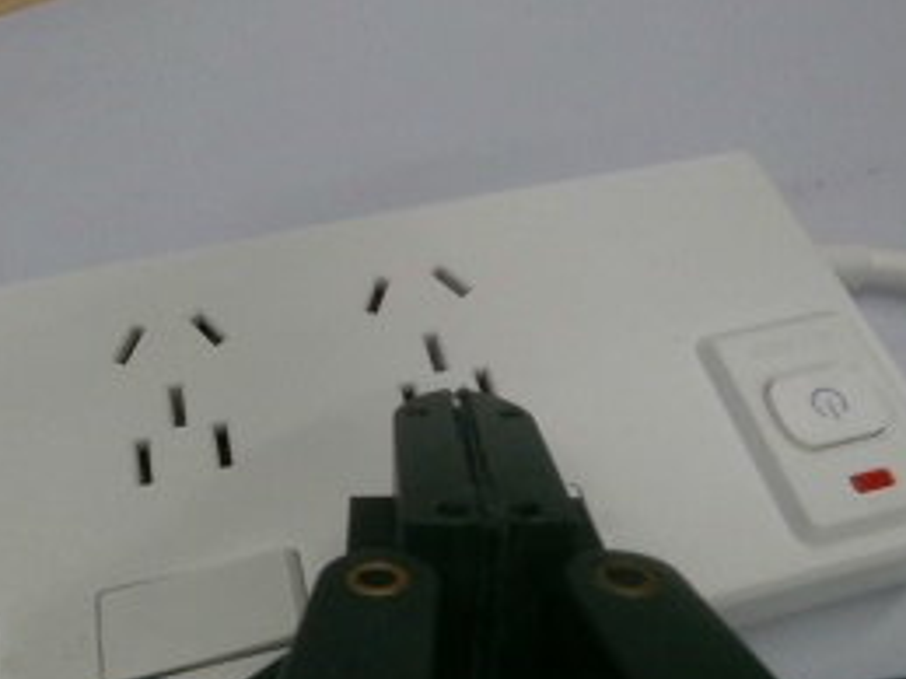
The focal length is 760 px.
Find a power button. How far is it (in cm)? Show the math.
Location: (827, 407)
Endpoints: (819, 368), (836, 444)
Apparent size = √((836 − 819)² + (444 − 368)²) = 78 px
True size ≈ 1.3 cm
Depth = focal length × true size ÷ apparent size = 760 × 1.3 ÷ 78 = 12.7 cm
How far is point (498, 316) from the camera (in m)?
0.133
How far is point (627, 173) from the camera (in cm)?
15.0
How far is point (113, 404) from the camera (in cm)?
12.5
